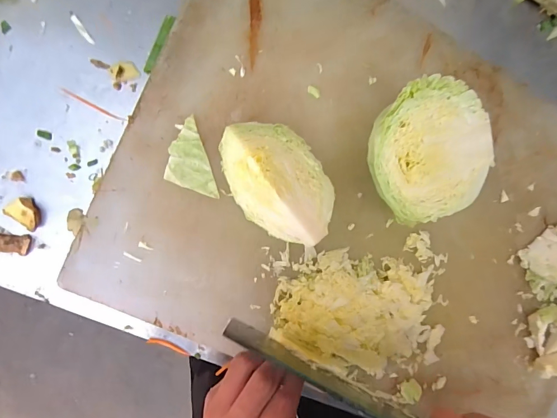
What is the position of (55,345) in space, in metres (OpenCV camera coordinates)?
(-0.738, 0.453, 1.157)

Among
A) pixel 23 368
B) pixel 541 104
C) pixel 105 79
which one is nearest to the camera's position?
pixel 105 79

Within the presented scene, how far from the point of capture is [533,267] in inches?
14.69

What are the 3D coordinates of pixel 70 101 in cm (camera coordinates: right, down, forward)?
(-18.9, -9.8, 31.8)

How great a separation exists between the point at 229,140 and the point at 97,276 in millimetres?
185

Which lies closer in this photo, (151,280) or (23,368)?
(151,280)

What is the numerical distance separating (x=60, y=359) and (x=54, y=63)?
118.0 cm

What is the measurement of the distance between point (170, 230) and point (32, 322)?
1125mm

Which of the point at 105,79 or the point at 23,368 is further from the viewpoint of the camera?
the point at 23,368

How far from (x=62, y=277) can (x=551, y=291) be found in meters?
0.516

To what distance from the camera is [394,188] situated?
29.7cm

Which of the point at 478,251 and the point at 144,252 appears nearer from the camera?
the point at 144,252

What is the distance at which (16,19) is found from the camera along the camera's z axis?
30.5cm

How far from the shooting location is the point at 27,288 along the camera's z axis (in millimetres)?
341

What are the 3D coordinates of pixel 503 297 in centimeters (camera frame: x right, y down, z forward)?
(25.1, 9.8, 39.0)

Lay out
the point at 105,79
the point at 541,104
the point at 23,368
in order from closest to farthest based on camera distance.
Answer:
the point at 105,79 → the point at 541,104 → the point at 23,368

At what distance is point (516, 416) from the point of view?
1.344 ft

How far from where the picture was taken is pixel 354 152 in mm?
348

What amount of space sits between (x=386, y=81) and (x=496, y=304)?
275 millimetres

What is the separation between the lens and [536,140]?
36.3 centimetres

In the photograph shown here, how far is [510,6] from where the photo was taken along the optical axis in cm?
36.3

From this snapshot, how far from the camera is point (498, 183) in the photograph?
14.60 inches

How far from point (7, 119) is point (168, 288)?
0.691 feet
